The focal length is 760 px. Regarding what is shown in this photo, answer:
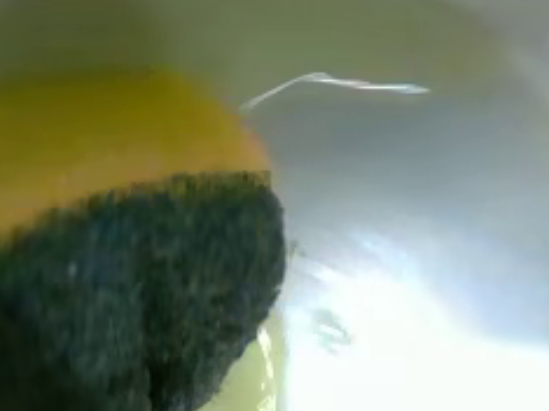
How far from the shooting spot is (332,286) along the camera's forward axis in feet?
0.356

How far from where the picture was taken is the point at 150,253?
82 millimetres

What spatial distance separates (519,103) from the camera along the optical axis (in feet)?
0.348

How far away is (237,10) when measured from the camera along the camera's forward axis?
86 millimetres

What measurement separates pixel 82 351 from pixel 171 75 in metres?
0.033

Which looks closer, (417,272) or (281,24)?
(281,24)

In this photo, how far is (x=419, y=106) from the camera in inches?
3.96

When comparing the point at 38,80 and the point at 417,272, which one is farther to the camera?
the point at 417,272

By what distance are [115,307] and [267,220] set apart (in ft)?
0.079

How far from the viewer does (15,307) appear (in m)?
0.074

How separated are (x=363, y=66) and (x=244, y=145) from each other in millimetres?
17

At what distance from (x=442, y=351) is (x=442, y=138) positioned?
0.034 meters

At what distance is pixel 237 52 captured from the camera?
8.9 cm

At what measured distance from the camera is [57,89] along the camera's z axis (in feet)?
0.265

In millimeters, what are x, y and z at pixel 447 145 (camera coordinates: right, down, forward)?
(21, -8, 105)

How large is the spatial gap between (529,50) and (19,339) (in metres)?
0.072

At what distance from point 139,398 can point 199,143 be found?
0.095 ft

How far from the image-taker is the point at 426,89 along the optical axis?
0.100 m

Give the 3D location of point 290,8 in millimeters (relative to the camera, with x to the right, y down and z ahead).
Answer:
(1, -23, 89)

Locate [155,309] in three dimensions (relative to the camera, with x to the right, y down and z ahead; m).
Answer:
(-0.013, 0.011, 0.082)
